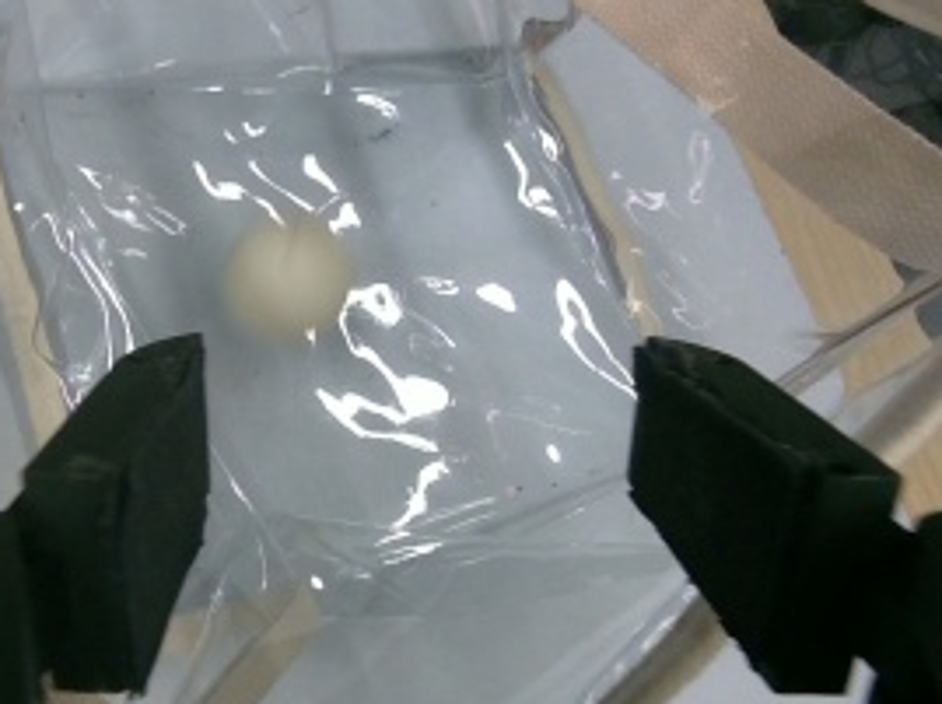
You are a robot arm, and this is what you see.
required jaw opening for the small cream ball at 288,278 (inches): 1.8
